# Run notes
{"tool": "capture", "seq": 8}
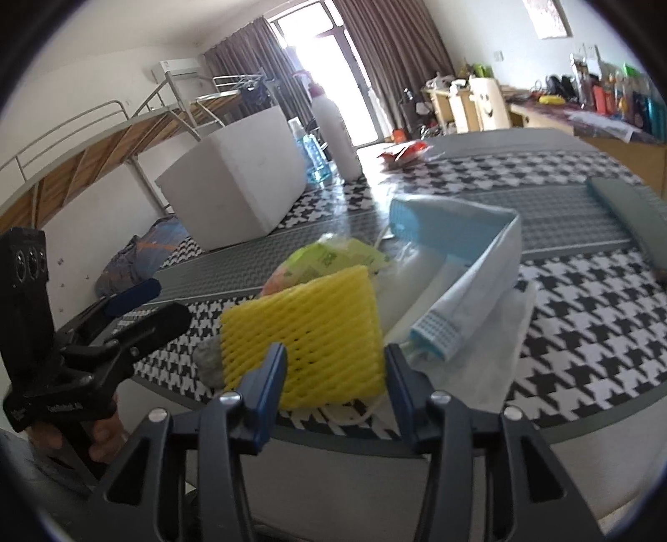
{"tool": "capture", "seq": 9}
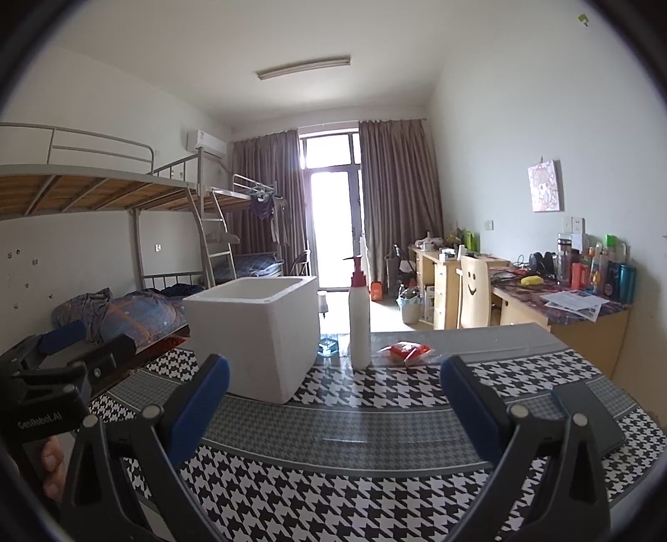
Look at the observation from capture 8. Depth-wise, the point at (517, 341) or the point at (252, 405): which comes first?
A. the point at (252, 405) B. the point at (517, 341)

A. the point at (252, 405)

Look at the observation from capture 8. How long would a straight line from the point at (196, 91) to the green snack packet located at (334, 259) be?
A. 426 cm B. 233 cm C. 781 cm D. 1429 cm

A. 426 cm

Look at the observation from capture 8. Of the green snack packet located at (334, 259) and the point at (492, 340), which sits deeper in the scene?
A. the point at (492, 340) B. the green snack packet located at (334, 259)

B. the green snack packet located at (334, 259)

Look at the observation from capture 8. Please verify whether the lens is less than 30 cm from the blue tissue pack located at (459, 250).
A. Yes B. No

A. Yes

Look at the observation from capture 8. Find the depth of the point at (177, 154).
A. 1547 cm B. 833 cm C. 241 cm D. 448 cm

C. 241 cm

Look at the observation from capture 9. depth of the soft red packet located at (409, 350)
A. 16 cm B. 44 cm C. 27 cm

B. 44 cm

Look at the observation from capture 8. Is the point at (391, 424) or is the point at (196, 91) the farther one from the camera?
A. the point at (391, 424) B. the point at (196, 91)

B. the point at (196, 91)

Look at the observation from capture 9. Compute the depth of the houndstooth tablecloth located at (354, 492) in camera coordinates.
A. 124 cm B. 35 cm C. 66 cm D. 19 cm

D. 19 cm

